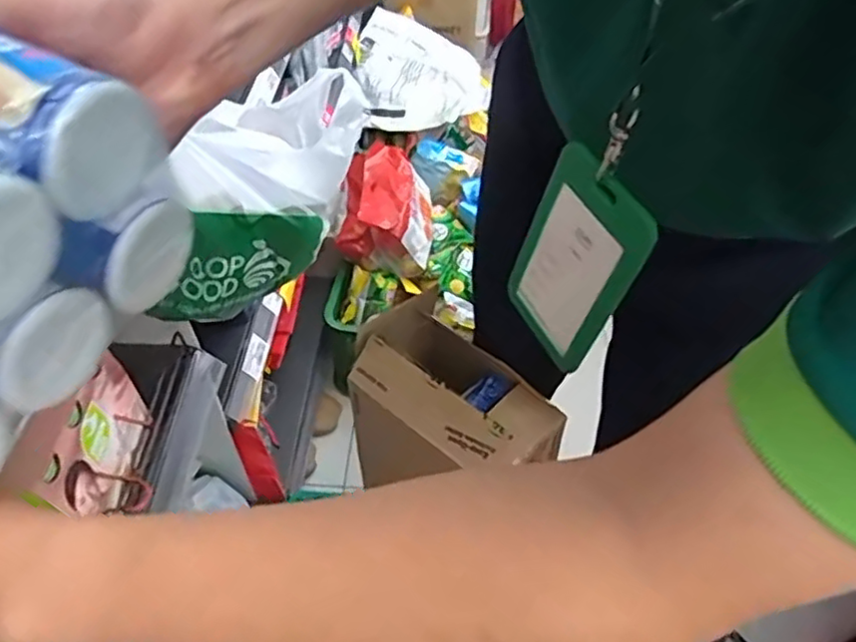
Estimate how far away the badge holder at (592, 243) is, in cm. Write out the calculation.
Edges: (579, 143), (563, 372)
Actual span ≈ 11.7 cm
Apparent span = √((579 − 563)² + (372 − 143)²) = 230 px
Focal length ≈ 650 px
Distance from the camera = focal length × actual span / apparent span = 650 × 11.7 / 230 = 33.1 cm
